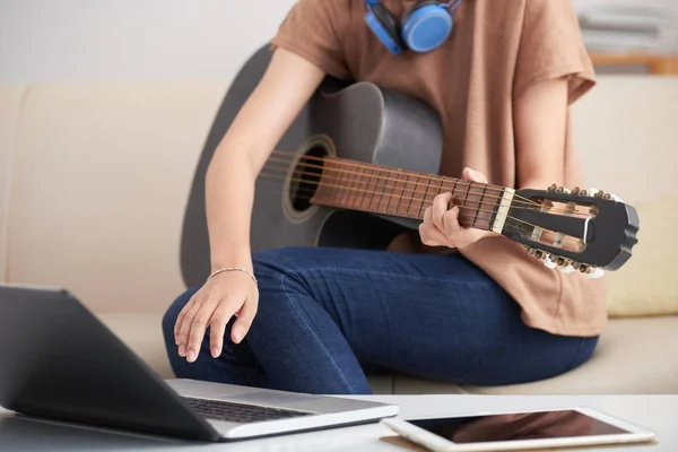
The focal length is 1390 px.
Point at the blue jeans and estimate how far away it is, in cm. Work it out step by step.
Location: (376, 326)
Edge pixels: (163, 322), (597, 339)
Size in the image = sqrt((597 - 163)^2 + (339 - 322)^2) = 434 px
Real size ≈ 65.7 cm
Depth = focal length * real size / size in the image = 1390 * 65.7 / 434 = 210.4 cm
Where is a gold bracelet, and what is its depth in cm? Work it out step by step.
Location: (234, 269)
Edge pixels: (214, 271), (255, 277)
Size in the image = sqrt((255 - 214)^2 + (277 - 271)^2) = 41 px
Real size ≈ 6.1 cm
Depth = focal length * real size / size in the image = 1390 * 6.1 / 41 = 206.8 cm
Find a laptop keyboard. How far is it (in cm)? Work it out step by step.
Location: (240, 411)
Edge pixels: (183, 399), (310, 415)
Size in the image = sqrt((310 - 183)^2 + (415 - 399)^2) = 128 px
Real size ≈ 14.4 cm
Depth = focal length * real size / size in the image = 1390 * 14.4 / 128 = 156.4 cm
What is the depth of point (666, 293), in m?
2.60
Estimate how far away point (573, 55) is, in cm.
213.9
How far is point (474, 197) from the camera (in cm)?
190.4
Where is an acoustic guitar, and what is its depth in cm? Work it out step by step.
Location: (398, 180)
Edge pixels: (211, 136), (635, 241)
Size in the image = sqrt((635 - 211)^2 + (241 - 136)^2) = 437 px
Real size ≈ 70.9 cm
Depth = focal length * real size / size in the image = 1390 * 70.9 / 437 = 225.5 cm
